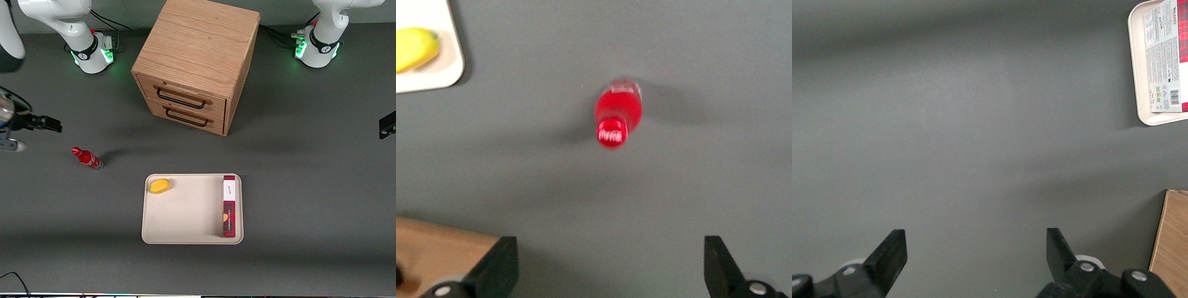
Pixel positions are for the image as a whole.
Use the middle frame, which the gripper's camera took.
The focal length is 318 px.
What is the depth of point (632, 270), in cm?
52.4
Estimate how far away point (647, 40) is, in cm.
41.1
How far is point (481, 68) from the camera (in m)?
0.426
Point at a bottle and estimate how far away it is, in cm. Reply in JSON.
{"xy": [617, 113], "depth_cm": 29.0}
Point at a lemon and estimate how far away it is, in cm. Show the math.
Location: (406, 50)
Edges: (400, 29), (412, 69)
Size in pixels = √((412 − 400)² + (69 − 29)²) = 42 px
Actual size ≈ 5.0 cm
Distance from the camera = focal length × actual size / size in pixels = 318 × 5.0 / 42 = 37.9 cm
